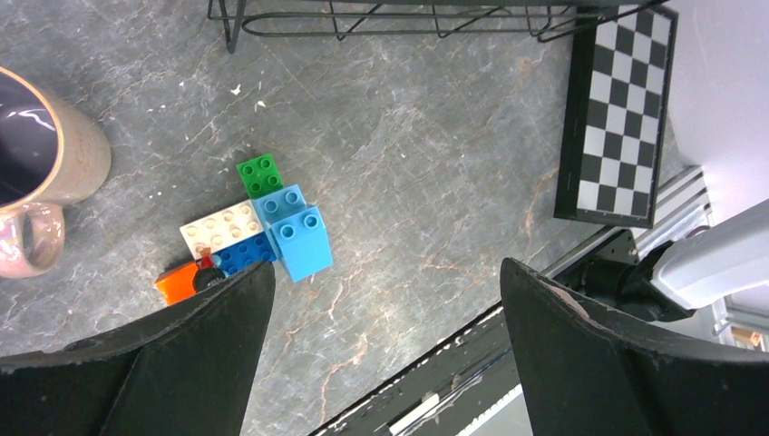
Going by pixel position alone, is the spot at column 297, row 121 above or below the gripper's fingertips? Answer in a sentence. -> The spot at column 297, row 121 appears above the gripper's fingertips in the 2D image.
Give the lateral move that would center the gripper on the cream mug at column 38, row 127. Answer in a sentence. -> I need to move sideways to line up with the cream mug, and the move is 280 mm to the left.
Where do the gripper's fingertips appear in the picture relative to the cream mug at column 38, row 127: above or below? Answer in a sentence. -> The gripper's fingertips appear below the cream mug at column 38, row 127 in the picture.
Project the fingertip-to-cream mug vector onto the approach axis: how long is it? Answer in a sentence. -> In the gripper's forward direction, the gap from the tips to the cream mug measures 177 mm.
